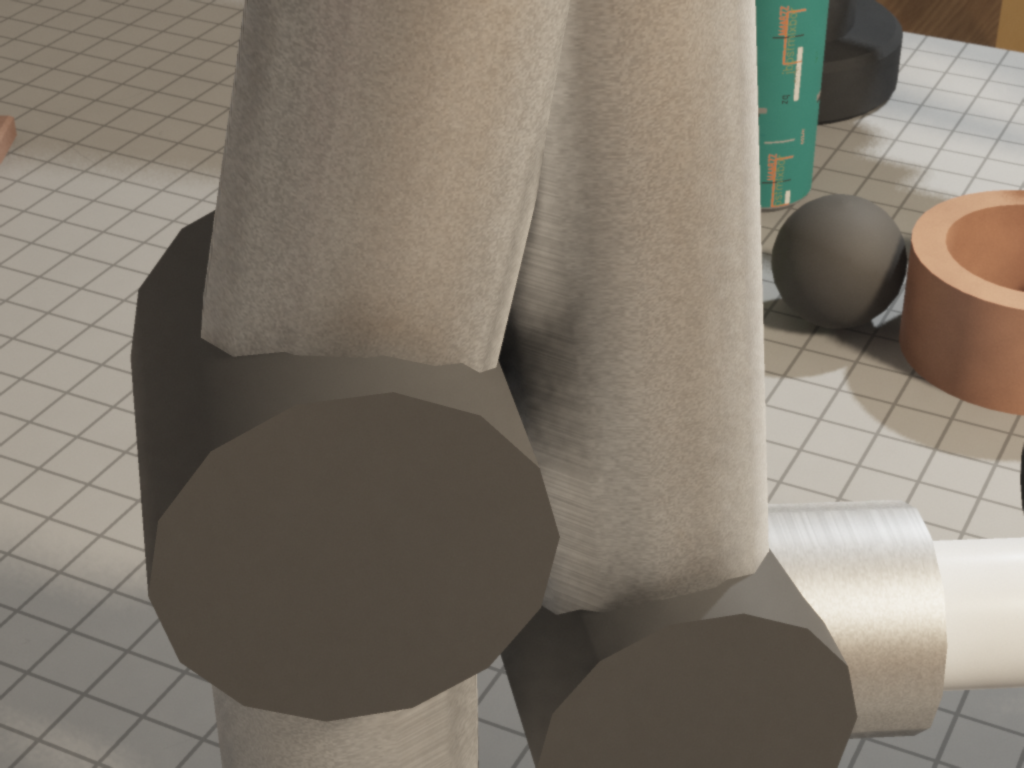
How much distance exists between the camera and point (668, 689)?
44.0 centimetres

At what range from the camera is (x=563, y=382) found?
0.398 m

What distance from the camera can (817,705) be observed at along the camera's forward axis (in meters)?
0.454

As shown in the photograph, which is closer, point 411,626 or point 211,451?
point 211,451

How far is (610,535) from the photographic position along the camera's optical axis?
1.393 feet

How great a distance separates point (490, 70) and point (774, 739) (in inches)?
8.08

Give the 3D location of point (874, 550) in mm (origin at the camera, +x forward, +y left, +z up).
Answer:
(471, -93, -43)

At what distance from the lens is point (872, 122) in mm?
961

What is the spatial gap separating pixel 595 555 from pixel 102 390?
0.376 m

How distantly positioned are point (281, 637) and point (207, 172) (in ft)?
1.896

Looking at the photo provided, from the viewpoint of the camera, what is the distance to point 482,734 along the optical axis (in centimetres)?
58.7

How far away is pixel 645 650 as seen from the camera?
432mm

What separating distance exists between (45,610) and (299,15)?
1.198ft

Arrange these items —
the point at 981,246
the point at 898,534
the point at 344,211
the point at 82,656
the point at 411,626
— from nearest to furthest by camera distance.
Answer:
the point at 344,211, the point at 411,626, the point at 898,534, the point at 82,656, the point at 981,246

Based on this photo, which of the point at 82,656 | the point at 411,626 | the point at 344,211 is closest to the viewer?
the point at 344,211

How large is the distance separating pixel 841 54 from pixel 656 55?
62.8 centimetres

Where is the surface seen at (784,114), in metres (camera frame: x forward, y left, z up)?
(0.847, -0.125, 0.124)

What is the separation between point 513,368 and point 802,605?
0.335ft

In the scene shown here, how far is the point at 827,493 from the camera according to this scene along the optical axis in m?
0.692

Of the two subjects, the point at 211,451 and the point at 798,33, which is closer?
the point at 211,451

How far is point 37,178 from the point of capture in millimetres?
912

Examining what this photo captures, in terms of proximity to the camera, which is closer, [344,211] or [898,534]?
[344,211]

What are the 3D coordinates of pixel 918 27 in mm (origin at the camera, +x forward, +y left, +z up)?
(2863, -631, 553)
